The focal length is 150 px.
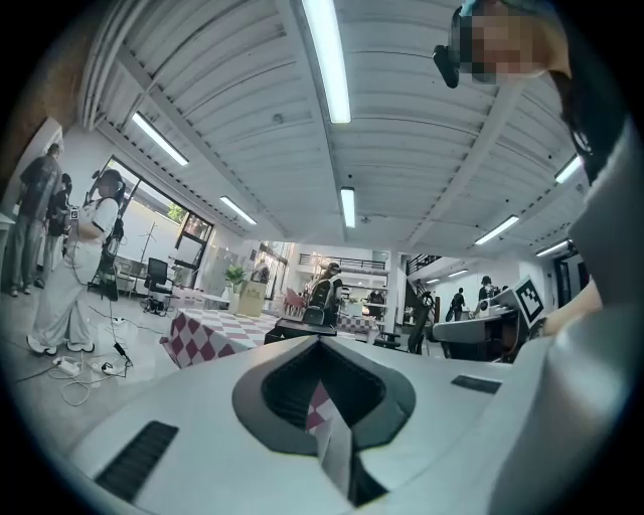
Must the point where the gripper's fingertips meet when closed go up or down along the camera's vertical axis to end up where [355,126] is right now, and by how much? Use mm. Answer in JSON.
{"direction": "up", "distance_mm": 1645}

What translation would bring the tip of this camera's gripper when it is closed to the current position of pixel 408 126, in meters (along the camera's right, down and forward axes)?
(0.999, -1.595, 1.216)

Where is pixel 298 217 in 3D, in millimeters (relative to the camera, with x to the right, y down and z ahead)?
(-653, -1033, 3969)

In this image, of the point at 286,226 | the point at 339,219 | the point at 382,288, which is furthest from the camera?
the point at 286,226

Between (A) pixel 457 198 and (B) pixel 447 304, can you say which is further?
(B) pixel 447 304

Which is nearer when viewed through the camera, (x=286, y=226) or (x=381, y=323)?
(x=381, y=323)

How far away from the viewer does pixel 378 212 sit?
124.49 inches

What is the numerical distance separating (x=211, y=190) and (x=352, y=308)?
13.608 ft

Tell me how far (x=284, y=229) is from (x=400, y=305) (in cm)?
478.1

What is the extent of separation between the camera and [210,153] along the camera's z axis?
1.95 m

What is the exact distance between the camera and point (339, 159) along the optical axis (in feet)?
6.75

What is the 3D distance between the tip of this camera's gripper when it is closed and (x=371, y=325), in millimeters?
2471

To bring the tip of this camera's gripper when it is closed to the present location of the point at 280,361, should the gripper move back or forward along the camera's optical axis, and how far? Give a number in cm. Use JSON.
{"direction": "back", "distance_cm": 4.5}

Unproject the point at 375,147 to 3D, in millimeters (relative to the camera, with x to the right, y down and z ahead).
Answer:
(717, -1477, 1738)

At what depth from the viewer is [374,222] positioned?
11.596 feet

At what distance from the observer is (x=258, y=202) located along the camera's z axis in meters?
3.46

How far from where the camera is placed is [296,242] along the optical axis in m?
4.85

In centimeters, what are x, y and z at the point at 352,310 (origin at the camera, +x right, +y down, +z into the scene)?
(50.8, 92.2, 247.7)

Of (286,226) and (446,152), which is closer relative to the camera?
(446,152)

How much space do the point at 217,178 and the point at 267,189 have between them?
3.697ft

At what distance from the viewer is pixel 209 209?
12.497 feet

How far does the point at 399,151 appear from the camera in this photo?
5.564 feet

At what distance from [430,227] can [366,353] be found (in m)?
4.12

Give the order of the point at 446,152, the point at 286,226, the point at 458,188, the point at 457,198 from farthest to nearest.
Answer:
1. the point at 286,226
2. the point at 457,198
3. the point at 458,188
4. the point at 446,152

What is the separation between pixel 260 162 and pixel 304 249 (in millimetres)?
3093

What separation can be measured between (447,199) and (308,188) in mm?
2540

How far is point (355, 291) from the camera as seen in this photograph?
13.580ft
